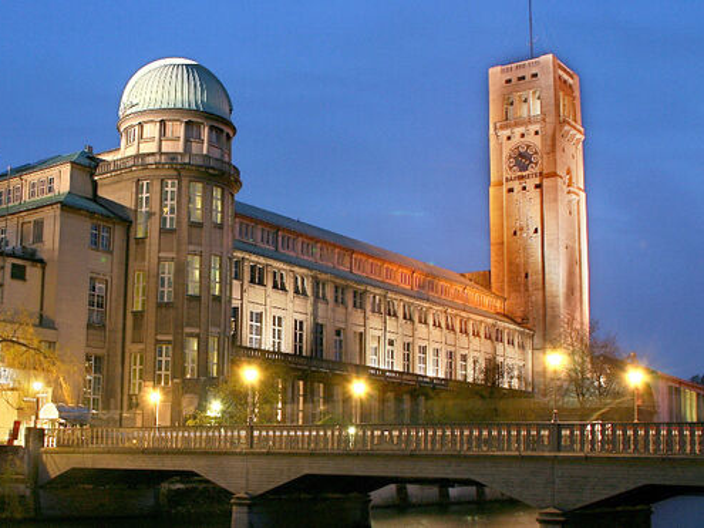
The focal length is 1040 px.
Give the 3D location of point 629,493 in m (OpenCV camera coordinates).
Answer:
(9.52, 7.86, 35.41)

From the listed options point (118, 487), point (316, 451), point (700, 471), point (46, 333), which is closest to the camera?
point (700, 471)

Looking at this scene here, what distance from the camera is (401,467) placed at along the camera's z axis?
41.8 m

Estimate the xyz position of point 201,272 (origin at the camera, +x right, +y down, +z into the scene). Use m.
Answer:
(-10.79, 0.61, 74.69)

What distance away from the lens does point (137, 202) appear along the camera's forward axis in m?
75.9

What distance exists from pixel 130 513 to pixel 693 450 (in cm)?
3583

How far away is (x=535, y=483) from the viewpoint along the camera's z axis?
37367 millimetres

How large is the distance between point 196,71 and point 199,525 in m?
35.9

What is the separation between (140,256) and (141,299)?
3181 mm

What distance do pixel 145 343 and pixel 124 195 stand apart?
11287 mm

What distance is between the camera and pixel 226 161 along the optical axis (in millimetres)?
78342

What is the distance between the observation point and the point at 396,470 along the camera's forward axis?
137ft

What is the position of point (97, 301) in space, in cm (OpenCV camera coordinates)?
(-1818, 264, 7470)

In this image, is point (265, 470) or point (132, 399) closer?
point (265, 470)

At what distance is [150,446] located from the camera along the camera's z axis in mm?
52603

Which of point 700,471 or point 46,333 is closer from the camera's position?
point 700,471

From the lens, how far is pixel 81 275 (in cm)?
7366

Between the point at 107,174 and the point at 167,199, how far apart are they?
5428 mm

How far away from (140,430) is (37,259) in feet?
78.3

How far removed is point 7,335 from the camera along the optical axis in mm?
60616

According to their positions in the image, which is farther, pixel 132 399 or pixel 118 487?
pixel 132 399

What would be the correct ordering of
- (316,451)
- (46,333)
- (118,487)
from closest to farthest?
1. (316,451)
2. (118,487)
3. (46,333)

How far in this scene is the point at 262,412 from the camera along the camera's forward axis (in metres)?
74.0
